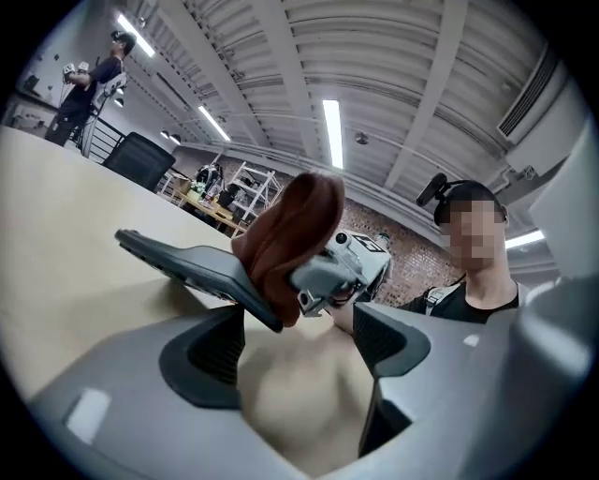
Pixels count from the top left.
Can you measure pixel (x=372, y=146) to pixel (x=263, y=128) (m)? 2.691
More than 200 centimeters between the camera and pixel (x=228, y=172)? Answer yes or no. Yes.
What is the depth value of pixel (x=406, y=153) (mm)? 1575
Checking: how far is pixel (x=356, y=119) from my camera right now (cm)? 175.1
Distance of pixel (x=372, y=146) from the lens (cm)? 209.3
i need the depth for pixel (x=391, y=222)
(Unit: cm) 274.3
